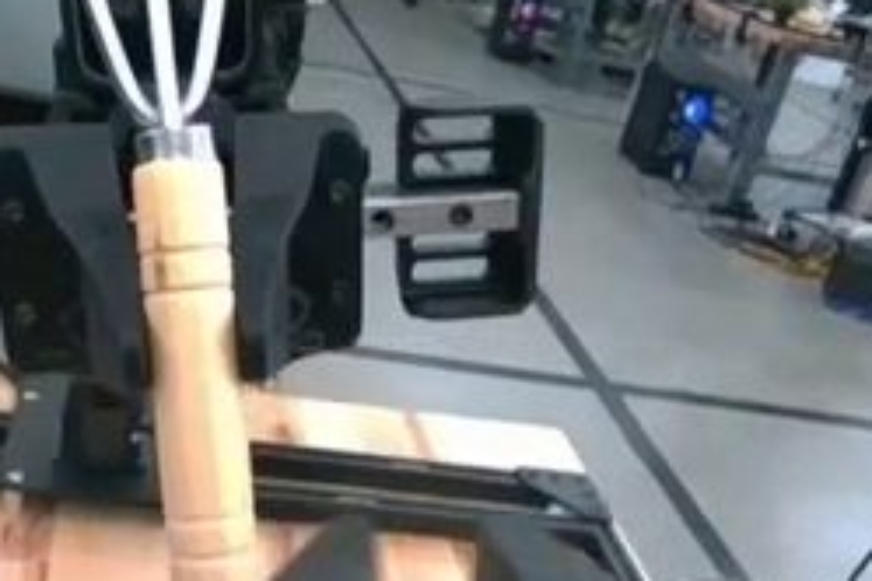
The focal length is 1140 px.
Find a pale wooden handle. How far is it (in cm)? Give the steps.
Position in the image: (173, 183)
Endpoints: (156, 407), (239, 399)
Apparent size = sqrt((239 - 156)^2 + (407 - 399)^2) = 83 px
Actual size ≈ 1.6 cm
Distance from the camera = focal length * actual size / apparent size = 1140 * 1.6 / 83 = 22.0 cm
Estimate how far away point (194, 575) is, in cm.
21.1
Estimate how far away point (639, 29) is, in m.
6.195
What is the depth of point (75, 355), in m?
0.269
